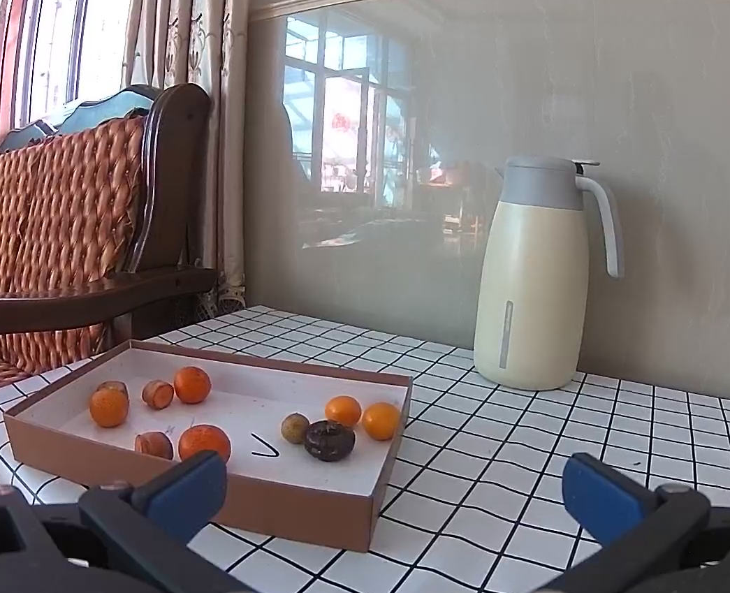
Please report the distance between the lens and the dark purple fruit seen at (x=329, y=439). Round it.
The picture puts the dark purple fruit seen at (x=329, y=439) at a depth of 17 inches.

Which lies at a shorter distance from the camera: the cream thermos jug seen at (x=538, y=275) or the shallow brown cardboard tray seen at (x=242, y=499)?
Between the shallow brown cardboard tray seen at (x=242, y=499) and the cream thermos jug seen at (x=538, y=275), the nearer to the camera turns out to be the shallow brown cardboard tray.

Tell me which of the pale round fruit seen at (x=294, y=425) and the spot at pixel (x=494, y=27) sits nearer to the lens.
Of the two, the pale round fruit seen at (x=294, y=425) and the spot at pixel (x=494, y=27), the one nearest the camera is the pale round fruit seen at (x=294, y=425).

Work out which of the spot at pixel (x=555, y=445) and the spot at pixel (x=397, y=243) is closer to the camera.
In the comparison between the spot at pixel (x=555, y=445) and the spot at pixel (x=397, y=243), the closer to the camera is the spot at pixel (x=555, y=445).

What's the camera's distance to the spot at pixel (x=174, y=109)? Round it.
The picture puts the spot at pixel (x=174, y=109) at a depth of 33 inches.

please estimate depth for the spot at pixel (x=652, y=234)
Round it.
From the lens, the spot at pixel (x=652, y=234) is about 25 inches away.

